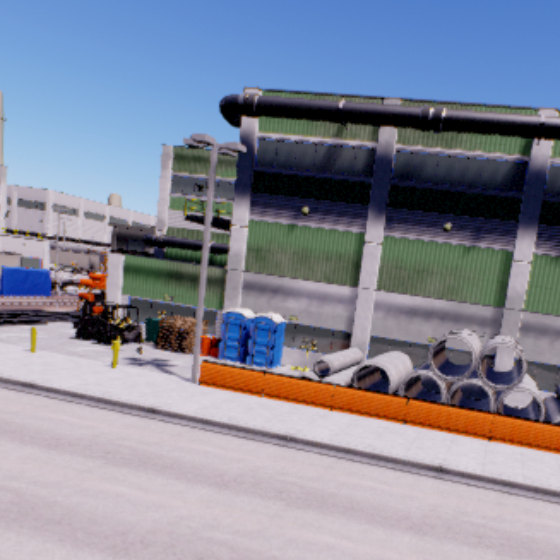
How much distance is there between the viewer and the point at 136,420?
61.3 ft

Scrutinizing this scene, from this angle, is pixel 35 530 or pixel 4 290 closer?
pixel 35 530

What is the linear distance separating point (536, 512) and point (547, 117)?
65.1 feet

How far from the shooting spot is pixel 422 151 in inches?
1168

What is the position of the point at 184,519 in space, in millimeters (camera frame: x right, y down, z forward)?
(-2013, 5104, 11495)

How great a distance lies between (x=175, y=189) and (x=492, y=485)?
44.7m

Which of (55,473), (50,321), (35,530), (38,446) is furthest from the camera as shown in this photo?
(50,321)

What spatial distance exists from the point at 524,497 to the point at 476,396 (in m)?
14.2

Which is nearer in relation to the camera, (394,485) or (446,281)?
(394,485)

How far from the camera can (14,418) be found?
17.8 metres

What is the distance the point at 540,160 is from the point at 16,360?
25926 millimetres

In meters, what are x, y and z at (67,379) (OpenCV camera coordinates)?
(-7.99, 4.00, 22.60)

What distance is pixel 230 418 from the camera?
18926mm

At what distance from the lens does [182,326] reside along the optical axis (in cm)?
3321

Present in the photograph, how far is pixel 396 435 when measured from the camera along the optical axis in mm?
18563

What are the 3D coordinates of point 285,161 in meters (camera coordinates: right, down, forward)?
(0.57, -6.42, 32.87)

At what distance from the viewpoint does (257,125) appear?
109 ft

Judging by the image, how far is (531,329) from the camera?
88.3 feet

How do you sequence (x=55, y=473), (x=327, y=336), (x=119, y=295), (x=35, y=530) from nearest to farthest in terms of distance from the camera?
(x=35, y=530), (x=55, y=473), (x=327, y=336), (x=119, y=295)

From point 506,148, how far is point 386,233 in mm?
7497

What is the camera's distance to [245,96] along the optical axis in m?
31.8

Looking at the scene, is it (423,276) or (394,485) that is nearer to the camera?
(394,485)

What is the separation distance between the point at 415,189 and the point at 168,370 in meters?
15.8
